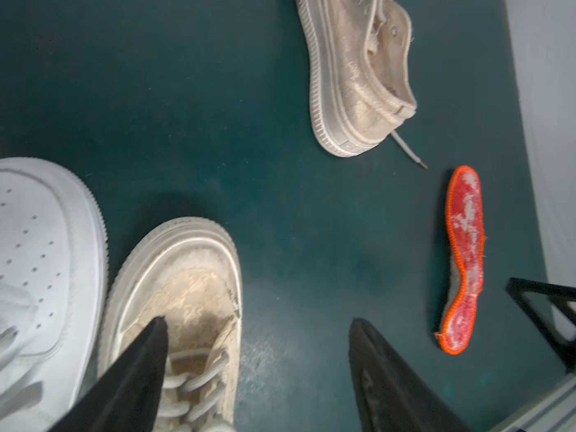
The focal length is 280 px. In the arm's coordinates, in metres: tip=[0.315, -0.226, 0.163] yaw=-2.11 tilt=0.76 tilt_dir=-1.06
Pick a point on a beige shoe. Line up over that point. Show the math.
Beige shoe: pixel (358, 27)
Going straight down, the gripper lands at: (196, 287)
Offset right in the image ≈ 0.136 m
Offset up in the image ≈ 0.209 m
Image right, in the arm's axes = (cos(yaw), sin(yaw)) = (cos(-2.11), sin(-2.11)) = (-0.513, -0.858)
Image up, in the arm's axes = (-sin(yaw), cos(yaw)) = (0.858, -0.513)
Move = offset right × image right + offset up × image up = 0.136 × (-0.513, -0.858) + 0.209 × (0.858, -0.513) = (0.110, -0.224) m
Target = tip + move = (0.315, -0.226) + (0.110, -0.224) = (0.425, -0.450) m
Distance to move = √(0.110² + (-0.224)²) = 0.250 m
Lined up before moving (within 0.02 m)? 0.250 ≥ 0.02, so no
